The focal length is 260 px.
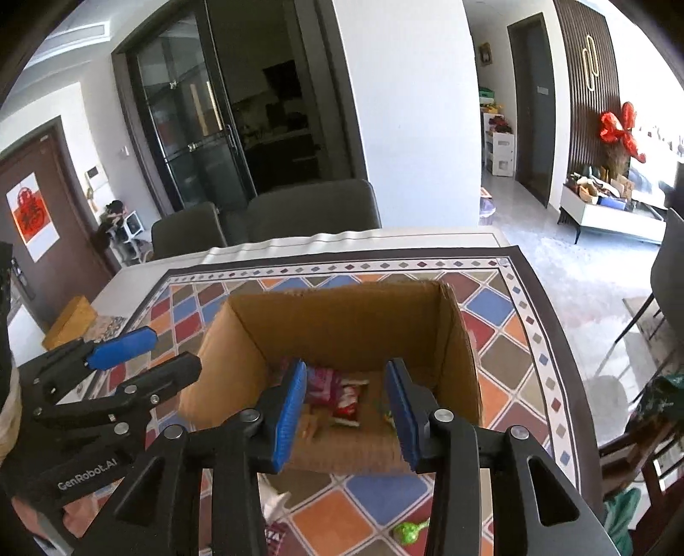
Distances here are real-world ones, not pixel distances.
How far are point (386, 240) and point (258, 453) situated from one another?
0.557 m

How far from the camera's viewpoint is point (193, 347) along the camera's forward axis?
431mm

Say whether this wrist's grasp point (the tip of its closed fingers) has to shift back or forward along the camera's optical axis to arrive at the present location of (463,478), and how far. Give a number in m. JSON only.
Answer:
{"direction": "back", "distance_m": 0.080}

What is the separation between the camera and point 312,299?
0.838 ft

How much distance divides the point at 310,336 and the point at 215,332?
0.345ft

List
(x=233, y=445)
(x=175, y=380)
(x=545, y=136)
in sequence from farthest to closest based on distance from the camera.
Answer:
1. (x=545, y=136)
2. (x=175, y=380)
3. (x=233, y=445)

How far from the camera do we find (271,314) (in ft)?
0.906

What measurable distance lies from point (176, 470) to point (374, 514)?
249mm

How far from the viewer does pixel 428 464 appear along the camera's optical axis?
2.50 inches

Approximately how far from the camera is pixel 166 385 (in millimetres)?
105

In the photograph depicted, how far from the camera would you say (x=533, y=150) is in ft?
7.026

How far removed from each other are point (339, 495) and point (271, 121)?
3.783 m

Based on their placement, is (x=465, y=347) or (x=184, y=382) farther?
(x=465, y=347)

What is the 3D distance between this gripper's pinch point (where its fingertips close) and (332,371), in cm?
20.3

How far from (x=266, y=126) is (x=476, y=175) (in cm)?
298.1

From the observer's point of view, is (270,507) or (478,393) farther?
(270,507)

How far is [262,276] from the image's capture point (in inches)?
22.10

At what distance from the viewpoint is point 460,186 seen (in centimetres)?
119.4

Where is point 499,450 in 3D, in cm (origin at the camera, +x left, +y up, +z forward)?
(-4.8, -4.9, 6.2)

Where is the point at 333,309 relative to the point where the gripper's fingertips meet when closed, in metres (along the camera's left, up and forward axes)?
(0.013, 0.022, 0.132)

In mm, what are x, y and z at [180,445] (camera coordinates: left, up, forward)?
(49, -45, 58)

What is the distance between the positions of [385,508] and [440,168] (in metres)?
1.345

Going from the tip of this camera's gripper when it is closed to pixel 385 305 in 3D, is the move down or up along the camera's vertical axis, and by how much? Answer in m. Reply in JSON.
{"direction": "up", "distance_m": 0.027}

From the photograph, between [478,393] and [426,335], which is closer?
[478,393]

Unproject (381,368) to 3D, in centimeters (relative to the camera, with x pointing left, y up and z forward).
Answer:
(-4.5, -9.3, 32.3)

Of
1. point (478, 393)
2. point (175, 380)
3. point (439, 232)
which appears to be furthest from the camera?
point (439, 232)
